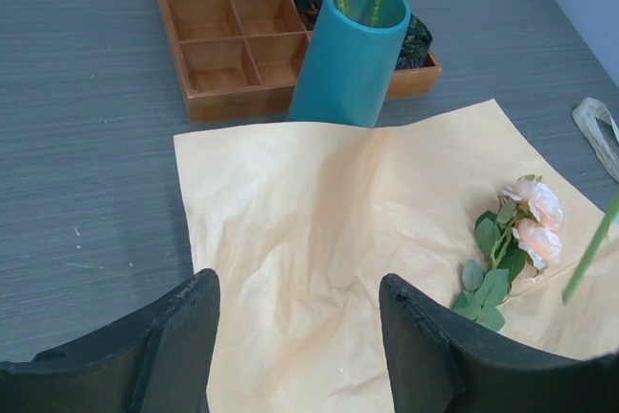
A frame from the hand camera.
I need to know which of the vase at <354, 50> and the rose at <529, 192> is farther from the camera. rose
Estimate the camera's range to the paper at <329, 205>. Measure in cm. 39.9
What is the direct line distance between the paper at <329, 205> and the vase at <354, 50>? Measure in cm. 13.9
